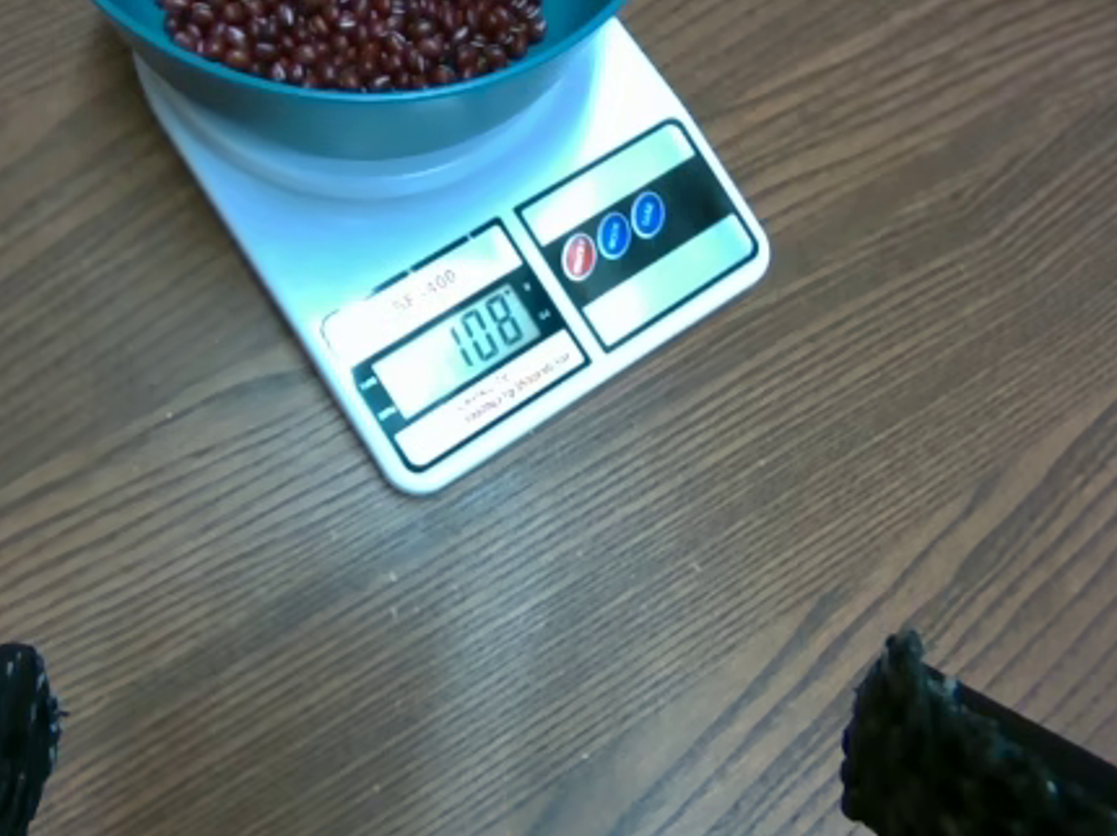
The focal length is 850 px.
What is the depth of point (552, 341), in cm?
26.9
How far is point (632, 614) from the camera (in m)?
0.27
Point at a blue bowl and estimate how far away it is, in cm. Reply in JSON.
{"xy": [336, 112], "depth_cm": 19.6}
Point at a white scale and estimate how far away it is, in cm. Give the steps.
Pixel: (484, 268)
Opposite edges: (269, 289), (642, 53)
Size in pixels = √((642 - 269)² + (289 - 53)²) = 441 px
Physical size ≈ 15.1 cm
Depth = focal length · physical size / size in pixels = 850 · 15.1 / 441 = 29.1 cm
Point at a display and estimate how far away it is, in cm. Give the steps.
Pixel: (484, 331)
Opposite edges: (391, 391), (526, 307)
Size in pixels = √((526 - 391)² + (391 - 307)²) = 159 px
Physical size ≈ 5.0 cm
Depth = focal length · physical size / size in pixels = 850 · 5.0 / 159 = 26.7 cm
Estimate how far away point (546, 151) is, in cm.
27.7
